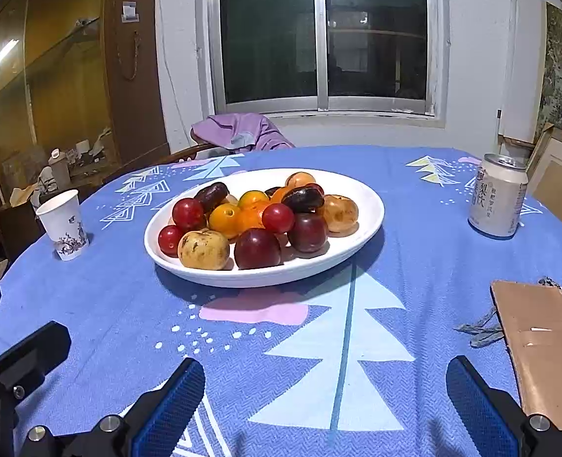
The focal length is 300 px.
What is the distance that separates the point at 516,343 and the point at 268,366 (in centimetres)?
17.9

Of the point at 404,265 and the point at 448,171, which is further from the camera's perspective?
the point at 448,171

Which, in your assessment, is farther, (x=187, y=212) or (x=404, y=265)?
(x=187, y=212)

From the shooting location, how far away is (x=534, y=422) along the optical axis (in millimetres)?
45

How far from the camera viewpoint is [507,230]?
0.918 feet

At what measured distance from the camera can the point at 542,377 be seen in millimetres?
125

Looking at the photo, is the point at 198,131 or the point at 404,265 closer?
the point at 404,265

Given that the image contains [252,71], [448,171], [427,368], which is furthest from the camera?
[252,71]

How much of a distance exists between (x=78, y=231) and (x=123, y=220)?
0.09m

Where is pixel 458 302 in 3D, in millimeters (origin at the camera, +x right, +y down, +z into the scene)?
(142, 57, 208)

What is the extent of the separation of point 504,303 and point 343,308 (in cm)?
13.7

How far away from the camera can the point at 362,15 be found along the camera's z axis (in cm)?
118.5

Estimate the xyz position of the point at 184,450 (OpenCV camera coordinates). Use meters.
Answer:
(-0.062, 0.123, 0.134)

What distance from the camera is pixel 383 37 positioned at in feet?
3.98

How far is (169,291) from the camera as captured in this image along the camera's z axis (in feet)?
0.89

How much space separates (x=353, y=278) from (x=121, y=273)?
253 mm

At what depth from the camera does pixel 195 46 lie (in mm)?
1266

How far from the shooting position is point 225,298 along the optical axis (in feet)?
0.83

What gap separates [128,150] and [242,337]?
1.28 m

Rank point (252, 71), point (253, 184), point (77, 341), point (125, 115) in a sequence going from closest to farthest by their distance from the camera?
1. point (77, 341)
2. point (253, 184)
3. point (125, 115)
4. point (252, 71)

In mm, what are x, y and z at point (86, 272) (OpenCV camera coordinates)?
(-248, 44, 323)

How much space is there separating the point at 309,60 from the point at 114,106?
92.5 centimetres

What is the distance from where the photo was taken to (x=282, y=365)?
185 millimetres
